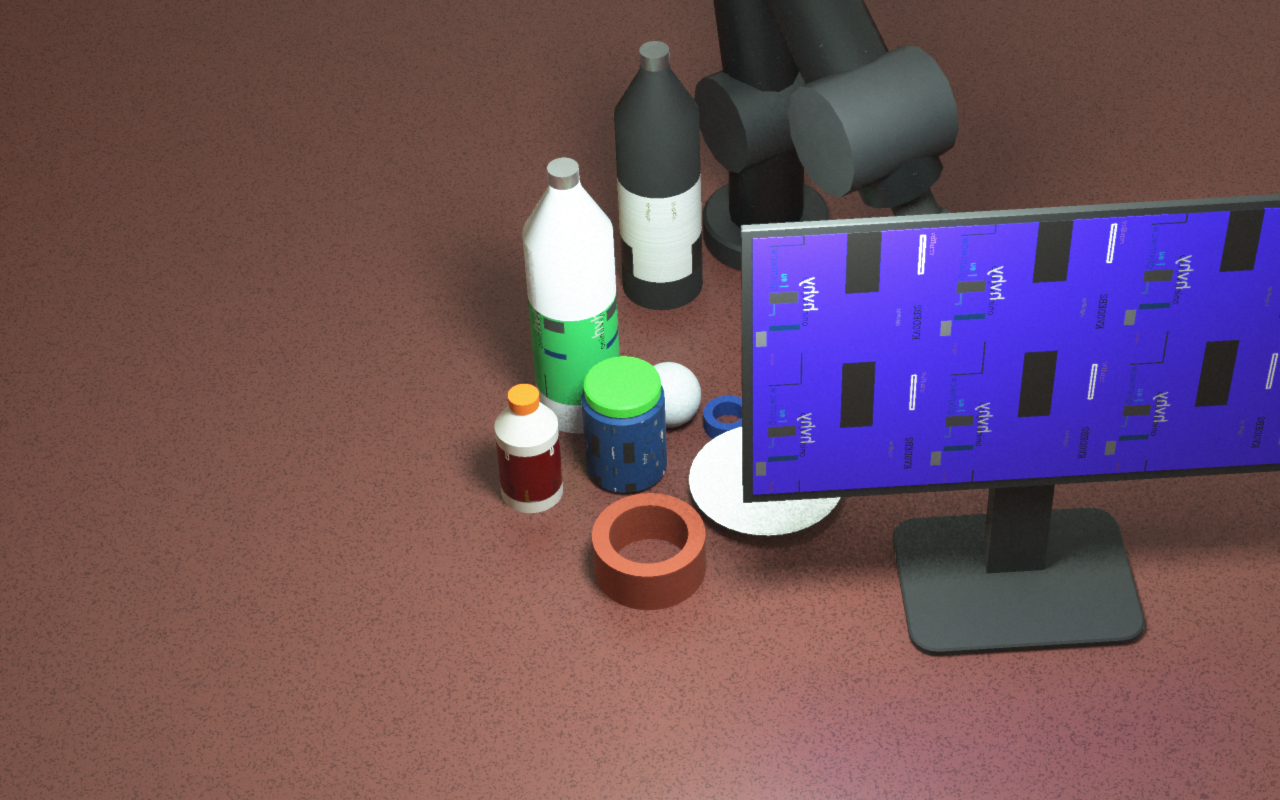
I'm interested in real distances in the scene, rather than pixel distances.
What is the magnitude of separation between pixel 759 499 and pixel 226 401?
0.637 metres

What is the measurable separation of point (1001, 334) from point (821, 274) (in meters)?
0.175

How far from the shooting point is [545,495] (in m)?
2.296

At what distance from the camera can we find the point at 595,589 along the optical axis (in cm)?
223.2

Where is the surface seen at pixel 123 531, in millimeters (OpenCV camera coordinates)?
(-513, 131, 2308)

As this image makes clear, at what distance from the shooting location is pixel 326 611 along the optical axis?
222.3cm

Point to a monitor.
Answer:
[1011, 390]

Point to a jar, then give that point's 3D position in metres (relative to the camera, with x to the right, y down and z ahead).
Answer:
[624, 424], at (-0.015, 0.024, 2.250)

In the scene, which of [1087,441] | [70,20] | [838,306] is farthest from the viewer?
[70,20]

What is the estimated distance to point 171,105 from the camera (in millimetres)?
2818

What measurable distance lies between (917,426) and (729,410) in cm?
36.7

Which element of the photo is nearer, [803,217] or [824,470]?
[824,470]

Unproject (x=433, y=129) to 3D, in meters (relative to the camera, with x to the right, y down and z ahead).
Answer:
(-0.246, -0.322, 2.766)

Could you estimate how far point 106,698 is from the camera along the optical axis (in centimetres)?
215.6

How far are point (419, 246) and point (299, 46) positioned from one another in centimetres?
43.1

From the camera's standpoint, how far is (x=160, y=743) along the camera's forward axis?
2115mm

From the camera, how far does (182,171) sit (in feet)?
8.936

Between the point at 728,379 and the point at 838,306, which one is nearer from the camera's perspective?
the point at 838,306

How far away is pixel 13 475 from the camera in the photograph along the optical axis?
7.777ft
